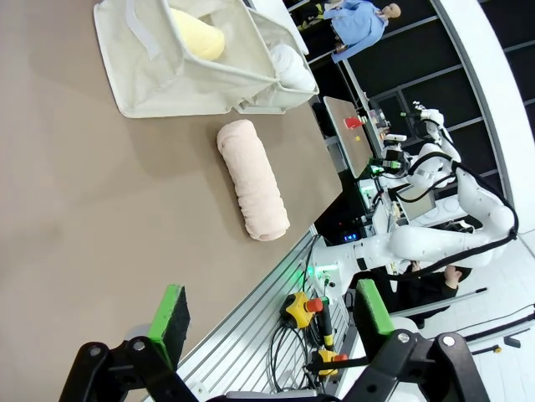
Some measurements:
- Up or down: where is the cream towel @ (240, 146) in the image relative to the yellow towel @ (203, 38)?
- Down.
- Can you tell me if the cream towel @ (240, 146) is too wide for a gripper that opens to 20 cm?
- No.
